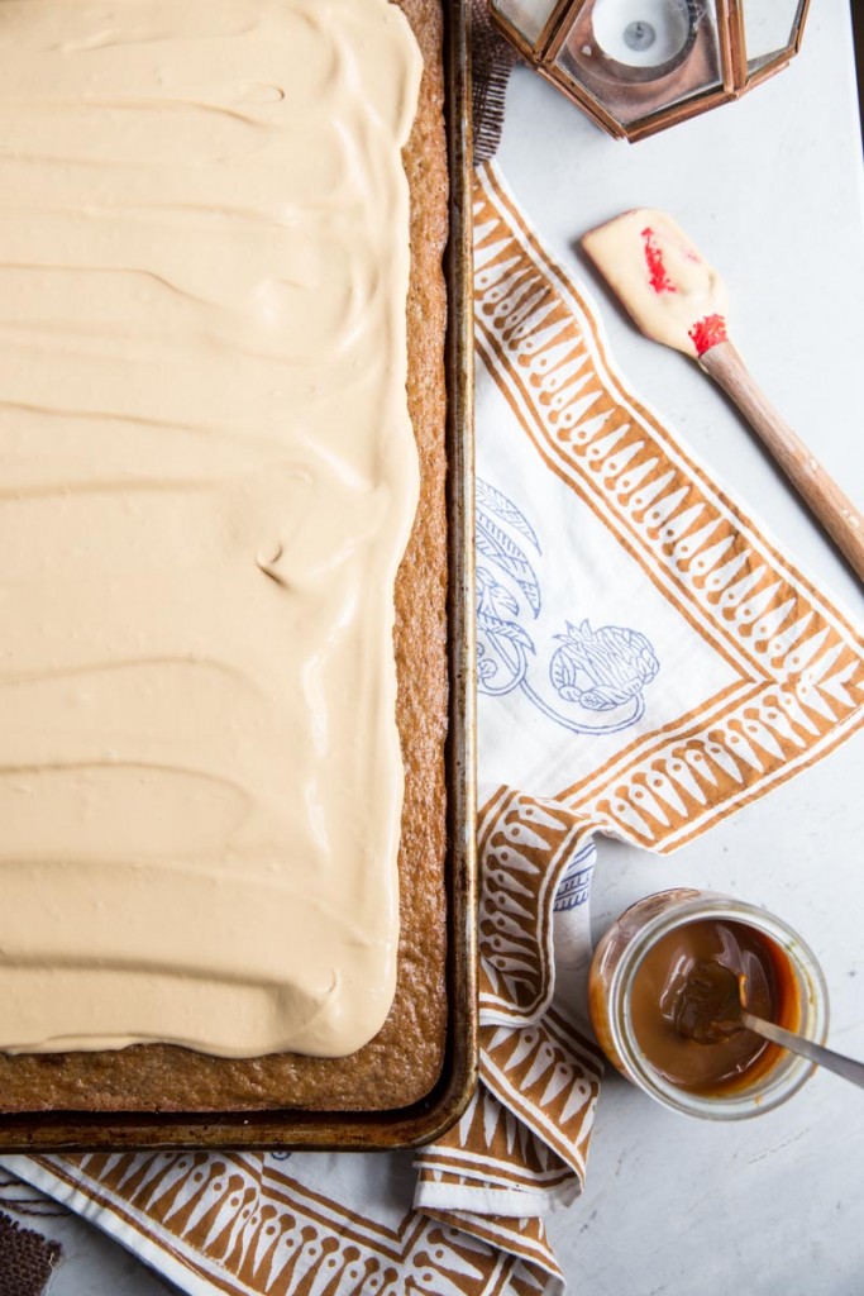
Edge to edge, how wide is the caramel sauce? Around 2.5 inches across.
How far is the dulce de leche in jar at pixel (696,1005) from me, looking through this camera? Looks like 22.8 inches.
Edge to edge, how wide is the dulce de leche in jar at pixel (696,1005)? Close to 3.5 inches.
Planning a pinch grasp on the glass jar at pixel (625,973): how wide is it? Best guess: 3.4 inches.
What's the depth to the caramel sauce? 22.7 inches, roughly.
